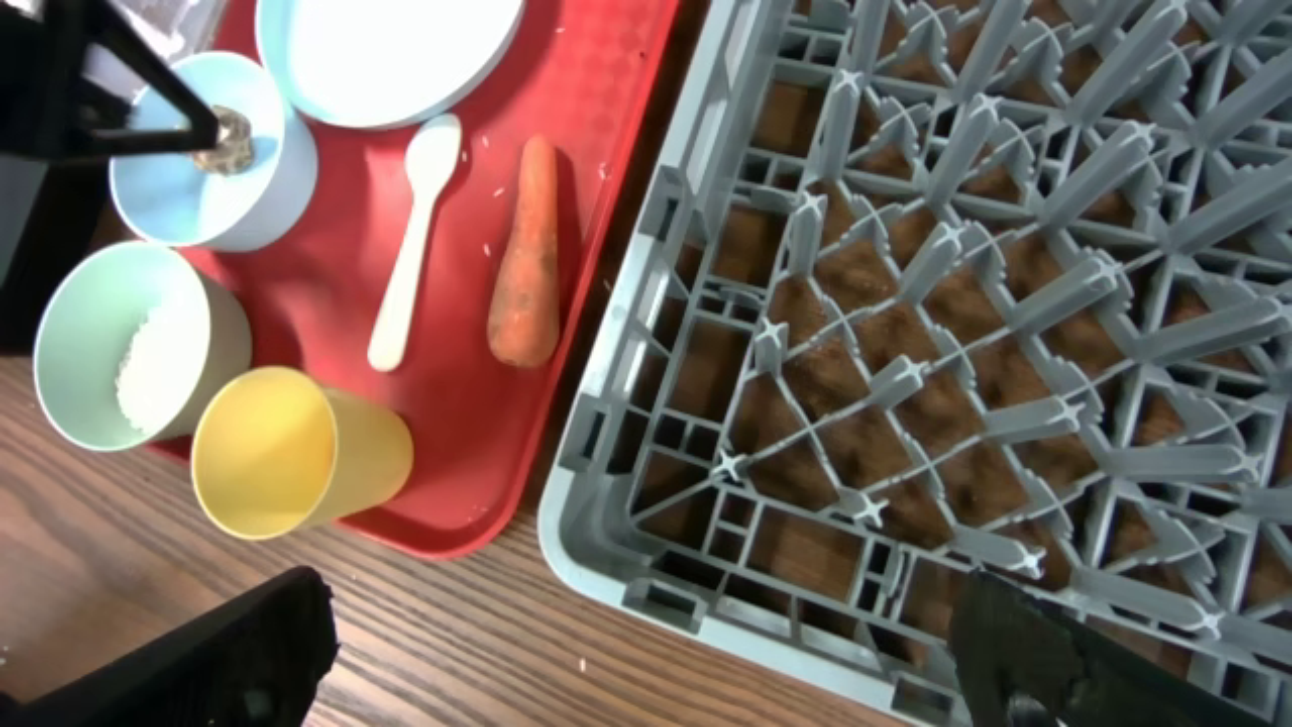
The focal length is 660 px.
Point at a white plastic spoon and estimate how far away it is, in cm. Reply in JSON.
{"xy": [437, 140], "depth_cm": 38.6}
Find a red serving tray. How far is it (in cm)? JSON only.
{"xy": [562, 91], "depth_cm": 38.3}
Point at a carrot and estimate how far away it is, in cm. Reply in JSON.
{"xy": [527, 295], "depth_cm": 33.2}
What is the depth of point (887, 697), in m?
0.212
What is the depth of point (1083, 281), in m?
0.236
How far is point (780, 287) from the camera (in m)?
0.333
